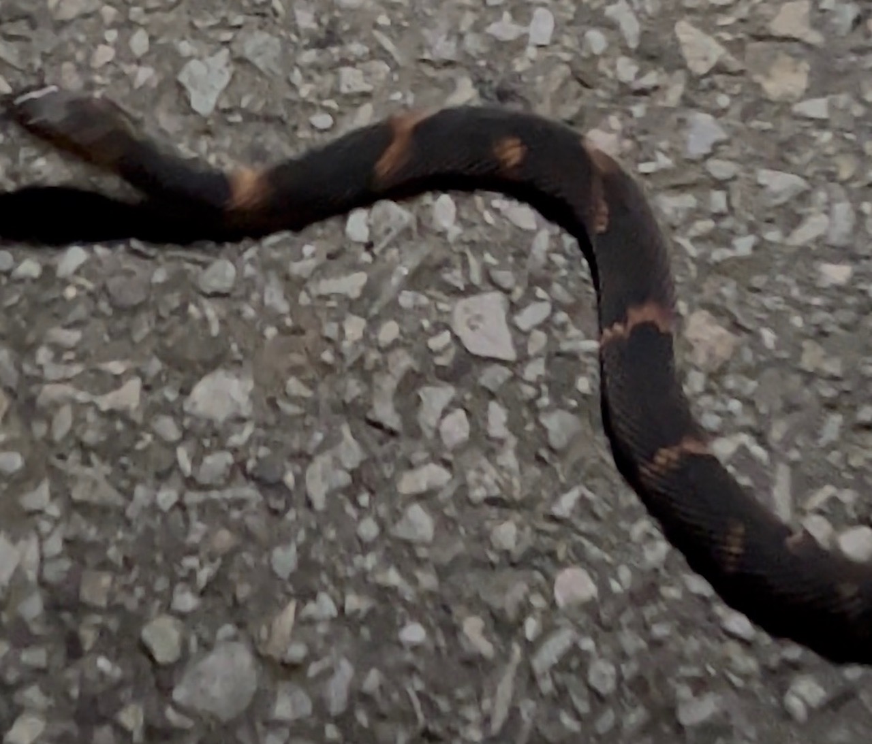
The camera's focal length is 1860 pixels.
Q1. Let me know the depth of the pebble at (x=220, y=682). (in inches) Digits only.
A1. 12.7

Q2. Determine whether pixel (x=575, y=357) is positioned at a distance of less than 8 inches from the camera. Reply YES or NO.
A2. NO

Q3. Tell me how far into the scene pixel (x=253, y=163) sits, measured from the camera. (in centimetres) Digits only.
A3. 37.2

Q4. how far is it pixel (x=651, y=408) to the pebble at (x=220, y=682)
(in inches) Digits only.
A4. 3.6

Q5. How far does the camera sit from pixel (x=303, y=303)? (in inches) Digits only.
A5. 14.1

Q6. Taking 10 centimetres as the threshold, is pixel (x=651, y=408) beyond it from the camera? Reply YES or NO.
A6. YES

